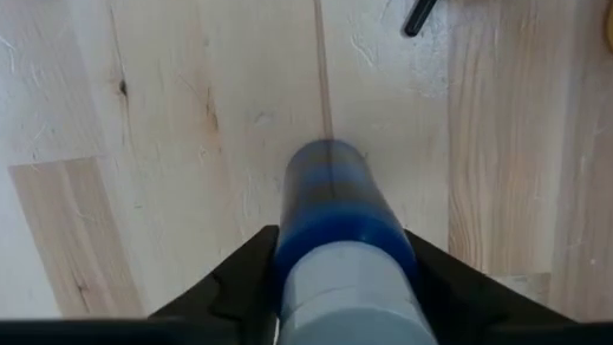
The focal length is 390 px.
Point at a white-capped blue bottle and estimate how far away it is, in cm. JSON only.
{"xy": [358, 343], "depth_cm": 5.8}
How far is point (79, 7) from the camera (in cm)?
13.6
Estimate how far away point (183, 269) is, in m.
0.168
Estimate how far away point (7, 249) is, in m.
0.168
